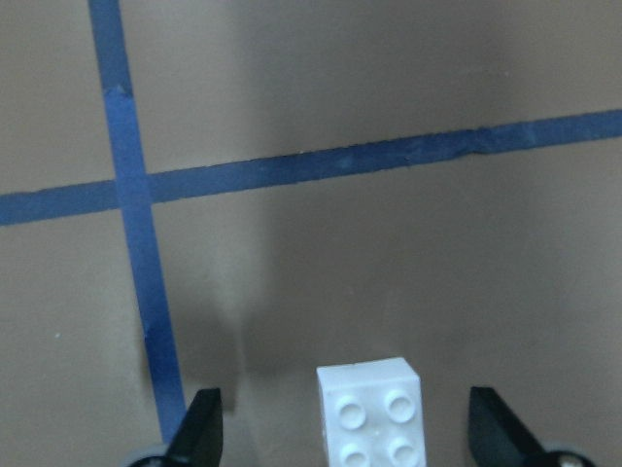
Input: Quick one: depth of point [333, 154]? (in cm) Number only.
Output: 16.4
Input: What's the depth of point [173, 192] in this frame? (in cm) Number only.
Output: 16.0
Input: Estimate the camera's range to point [489, 352]. (in cm) Number only.
Output: 17.3
Input: How far does the camera sit from point [77, 413]? (in cm) Number only.
Output: 16.1
Input: How far is point [411, 72] away from point [489, 352]? (in cm) Number only.
Output: 10.9
Input: Find the depth of point [52, 334]. (in cm) Number only.
Output: 15.9
Input: Tell me the distance between point [52, 334] and point [333, 154]. (in cm) Number only.
Output: 11.8
